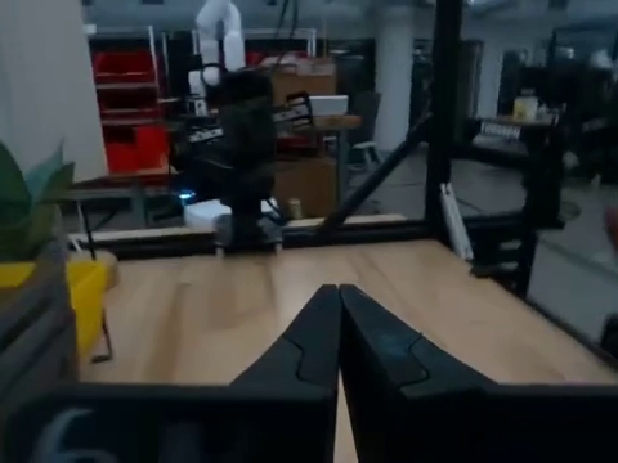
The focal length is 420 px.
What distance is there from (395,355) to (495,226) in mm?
809

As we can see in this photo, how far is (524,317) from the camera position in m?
0.527

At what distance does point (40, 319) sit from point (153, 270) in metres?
0.457

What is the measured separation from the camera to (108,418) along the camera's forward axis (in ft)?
0.107

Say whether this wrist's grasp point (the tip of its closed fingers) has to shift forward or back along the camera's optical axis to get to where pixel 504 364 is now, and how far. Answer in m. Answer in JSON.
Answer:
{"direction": "forward", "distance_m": 0.329}

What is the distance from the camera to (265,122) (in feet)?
1.853

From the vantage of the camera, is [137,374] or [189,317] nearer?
[137,374]

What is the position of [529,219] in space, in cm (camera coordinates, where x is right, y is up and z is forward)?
(43.3, 2.4, 81.7)

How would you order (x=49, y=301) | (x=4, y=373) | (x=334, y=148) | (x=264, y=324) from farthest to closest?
(x=334, y=148)
(x=264, y=324)
(x=49, y=301)
(x=4, y=373)

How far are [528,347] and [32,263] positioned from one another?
1.764ft

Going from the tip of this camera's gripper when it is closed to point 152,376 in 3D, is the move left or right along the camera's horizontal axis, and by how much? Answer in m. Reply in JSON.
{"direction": "left", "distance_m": 0.171}

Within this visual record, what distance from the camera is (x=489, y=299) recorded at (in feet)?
1.886

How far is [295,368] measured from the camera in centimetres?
6.3

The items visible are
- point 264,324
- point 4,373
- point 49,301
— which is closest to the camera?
point 4,373

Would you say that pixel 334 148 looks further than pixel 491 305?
Yes

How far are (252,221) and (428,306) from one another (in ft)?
1.154

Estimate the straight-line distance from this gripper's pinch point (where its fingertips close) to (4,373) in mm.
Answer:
207

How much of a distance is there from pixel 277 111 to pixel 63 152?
0.949 feet

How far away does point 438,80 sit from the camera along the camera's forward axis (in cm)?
72.8

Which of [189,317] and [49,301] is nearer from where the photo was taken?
[49,301]

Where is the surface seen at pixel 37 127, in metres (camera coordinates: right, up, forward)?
(-0.341, 0.130, 0.518)

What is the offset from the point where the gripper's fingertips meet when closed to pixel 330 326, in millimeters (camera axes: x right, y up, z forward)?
(-5, 2, -30)

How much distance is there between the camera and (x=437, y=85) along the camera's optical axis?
0.730 meters

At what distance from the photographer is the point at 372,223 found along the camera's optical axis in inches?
32.77

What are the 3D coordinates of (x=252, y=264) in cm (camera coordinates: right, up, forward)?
(-9.6, -5.6, 71.2)

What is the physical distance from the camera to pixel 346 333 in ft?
0.280

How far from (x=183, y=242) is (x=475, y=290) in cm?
50.8
